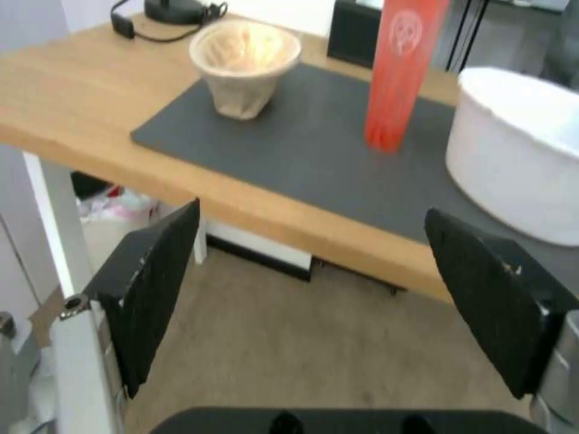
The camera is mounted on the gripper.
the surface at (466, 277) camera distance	9.8 cm
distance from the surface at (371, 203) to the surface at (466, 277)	26.5 cm
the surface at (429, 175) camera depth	42.0 cm
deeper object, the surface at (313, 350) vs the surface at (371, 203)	the surface at (313, 350)
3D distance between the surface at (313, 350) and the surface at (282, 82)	83.8 cm
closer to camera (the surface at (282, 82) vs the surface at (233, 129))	the surface at (233, 129)
